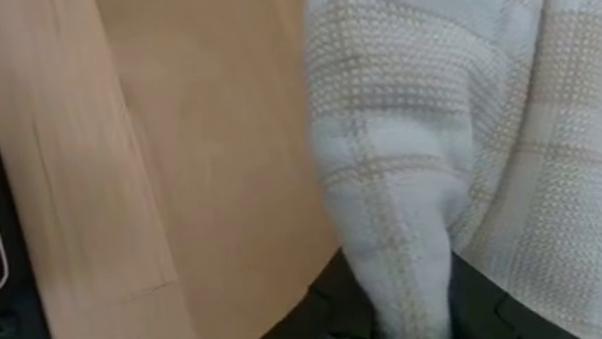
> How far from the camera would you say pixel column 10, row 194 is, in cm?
Somewhere near 14 cm.
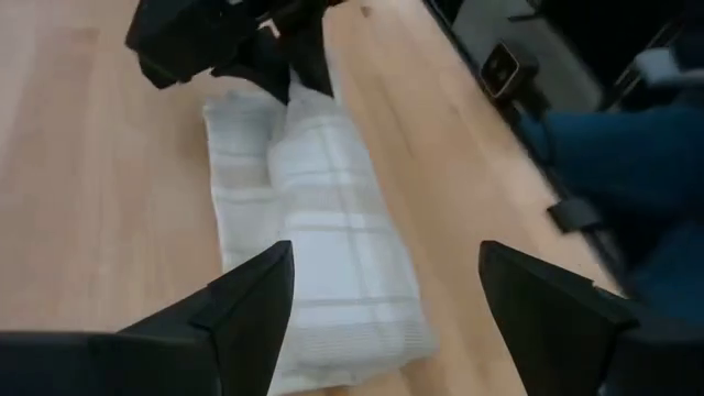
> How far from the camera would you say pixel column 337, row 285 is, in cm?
Somewhere near 18 cm.
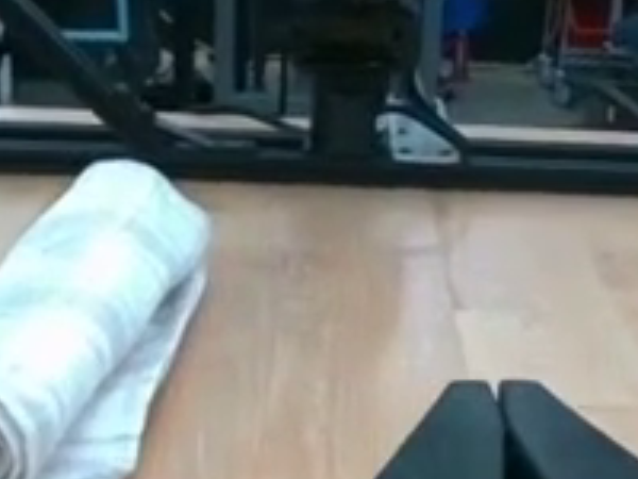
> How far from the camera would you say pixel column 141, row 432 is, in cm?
Somewhere near 43 cm.
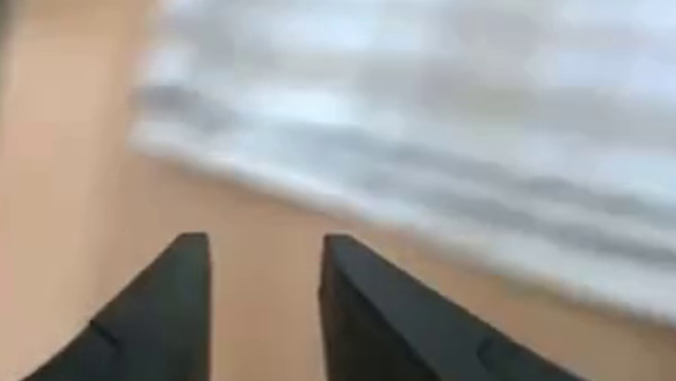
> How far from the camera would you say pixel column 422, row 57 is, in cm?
Somewhere near 15 cm.
